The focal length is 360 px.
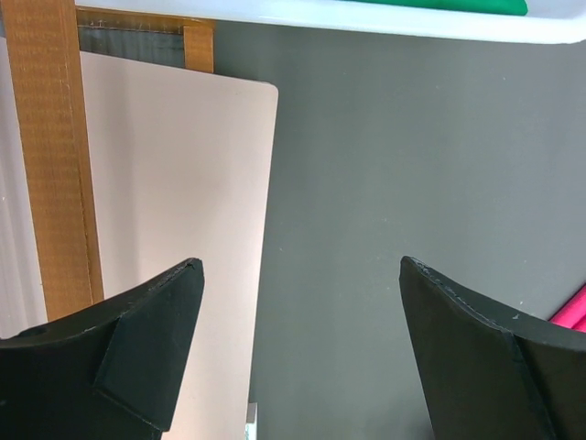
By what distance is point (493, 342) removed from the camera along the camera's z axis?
7.5 centimetres

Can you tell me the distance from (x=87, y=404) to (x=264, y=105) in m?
0.225

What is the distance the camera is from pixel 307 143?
0.297m

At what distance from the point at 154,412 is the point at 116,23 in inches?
10.01

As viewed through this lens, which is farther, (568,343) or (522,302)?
(522,302)

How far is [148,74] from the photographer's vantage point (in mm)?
235

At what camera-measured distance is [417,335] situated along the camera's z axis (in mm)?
127

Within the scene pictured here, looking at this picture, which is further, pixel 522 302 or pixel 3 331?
pixel 522 302

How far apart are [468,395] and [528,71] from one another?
0.335 metres

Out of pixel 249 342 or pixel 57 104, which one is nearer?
pixel 57 104

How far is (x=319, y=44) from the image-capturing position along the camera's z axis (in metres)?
0.283

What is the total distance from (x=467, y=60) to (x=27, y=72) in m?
0.315

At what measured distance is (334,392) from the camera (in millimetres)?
352

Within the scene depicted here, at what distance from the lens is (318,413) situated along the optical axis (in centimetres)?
35.4

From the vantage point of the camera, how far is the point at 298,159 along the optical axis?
299 mm

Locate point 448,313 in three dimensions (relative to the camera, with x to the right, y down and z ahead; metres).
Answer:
(0.042, 0.026, 0.099)

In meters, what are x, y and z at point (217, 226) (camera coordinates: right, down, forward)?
(-0.059, 0.005, 0.264)

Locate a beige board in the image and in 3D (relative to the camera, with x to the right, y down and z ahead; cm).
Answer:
(174, 228), at (-8.8, 0.6, 25.5)
